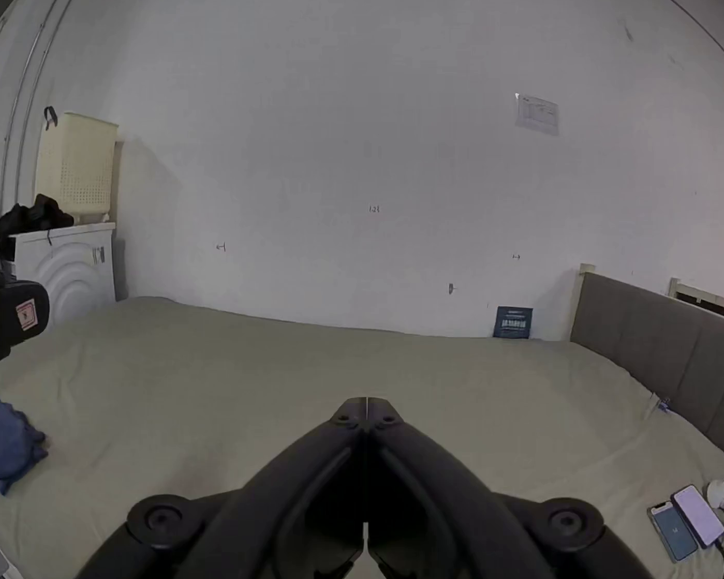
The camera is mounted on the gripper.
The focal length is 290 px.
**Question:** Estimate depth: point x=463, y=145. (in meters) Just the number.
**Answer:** 1.032

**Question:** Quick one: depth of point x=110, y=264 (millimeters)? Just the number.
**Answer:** 1085

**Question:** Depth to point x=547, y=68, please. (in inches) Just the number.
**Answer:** 35.6

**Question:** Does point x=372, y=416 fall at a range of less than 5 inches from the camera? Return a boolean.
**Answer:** True

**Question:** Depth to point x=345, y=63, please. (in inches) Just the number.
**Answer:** 38.5

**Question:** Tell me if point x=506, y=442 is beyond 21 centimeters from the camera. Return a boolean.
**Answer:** True

